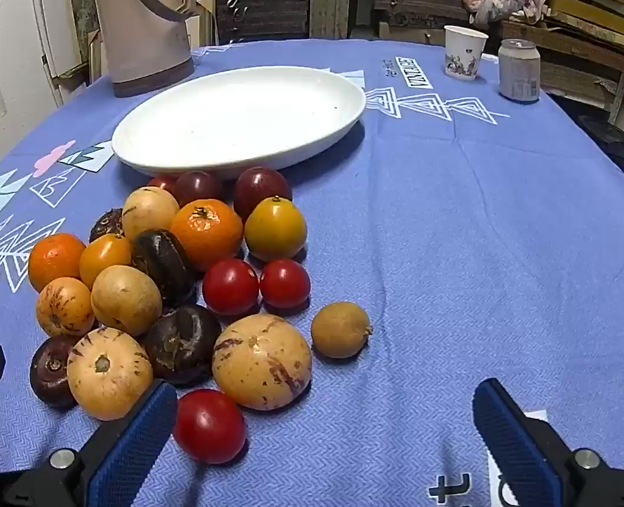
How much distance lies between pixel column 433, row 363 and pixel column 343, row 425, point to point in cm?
5.5

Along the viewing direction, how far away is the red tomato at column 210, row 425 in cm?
12.9

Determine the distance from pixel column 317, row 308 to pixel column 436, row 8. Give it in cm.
123.2

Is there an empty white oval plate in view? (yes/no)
Yes.

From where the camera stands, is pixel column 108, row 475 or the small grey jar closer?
pixel column 108, row 475

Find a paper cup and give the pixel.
column 465, row 52

